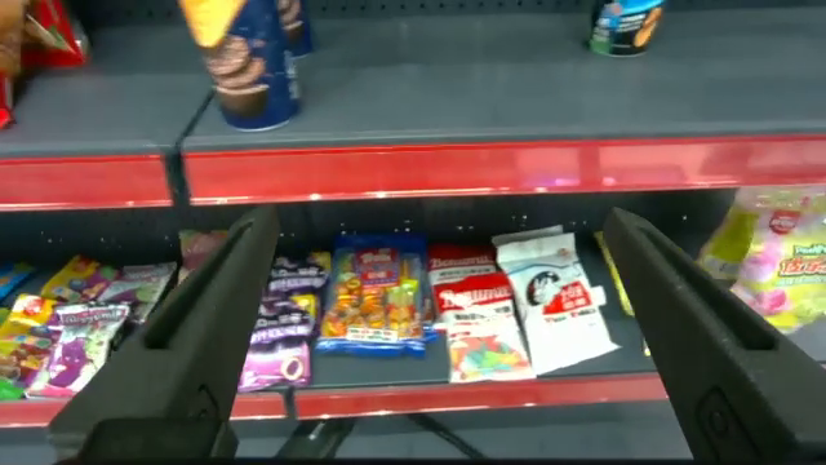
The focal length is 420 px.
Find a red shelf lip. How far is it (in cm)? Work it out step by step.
Position in the image: (598, 165)
Edges: (505, 142), (506, 192)
Span in the image = √((506 − 505)² + (192 − 142)²) = 50 px
Physical span ≈ 3.8 cm
Distance = focal length × physical span ÷ span in the image = 420 × 3.8 ÷ 50 = 31.9 cm
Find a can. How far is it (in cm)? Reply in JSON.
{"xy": [617, 36], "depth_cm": 41.9}
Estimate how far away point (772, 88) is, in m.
0.375
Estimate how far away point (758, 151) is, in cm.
32.6
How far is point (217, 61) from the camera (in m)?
0.297
